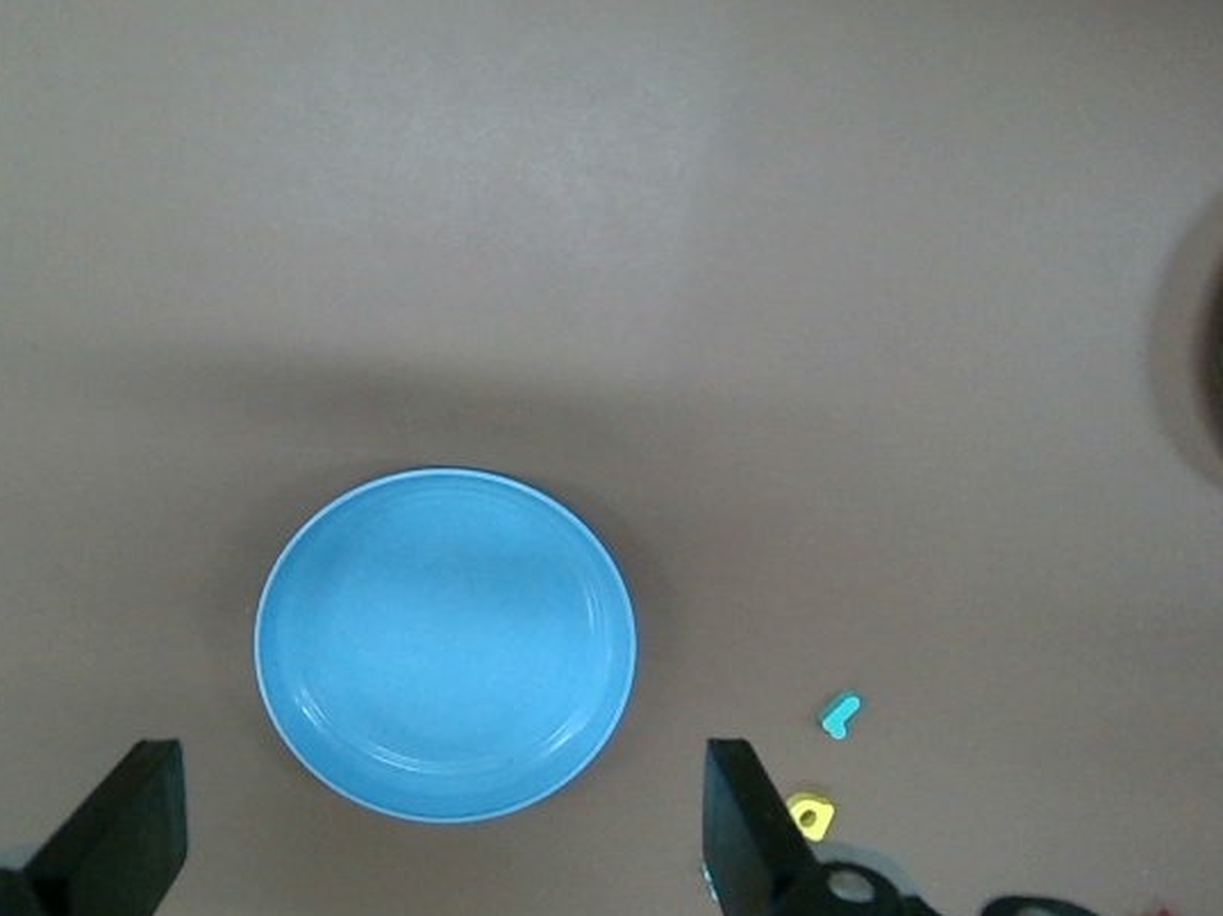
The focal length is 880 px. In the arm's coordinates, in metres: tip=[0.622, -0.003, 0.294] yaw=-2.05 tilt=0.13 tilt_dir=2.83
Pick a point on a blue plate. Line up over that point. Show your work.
Blue plate: pixel (446, 637)
Spot straight below the gripper: (469, 419)
Gap right in the image ≈ -0.016 m
Gap up in the image ≈ -0.120 m
Image right, in the arm's axes = (cos(yaw), sin(yaw)) = (cos(-2.05), sin(-2.05)) = (-0.461, -0.887)
Image up, in the arm's axes = (-sin(yaw), cos(yaw)) = (0.887, -0.461)
Move = gap right · image right + gap up · image up = -0.016 · (-0.461, -0.887) + (-0.120) · (0.887, -0.461) = (-0.099, 0.070) m
Target = tip + move = (0.622, -0.003) + (-0.099, 0.070) = (0.523, 0.067) m
Distance to move = √((-0.099)² + 0.070²) = 0.121 m
Lined up already (within 0.02 m)? 0.121 ≥ 0.02, so no
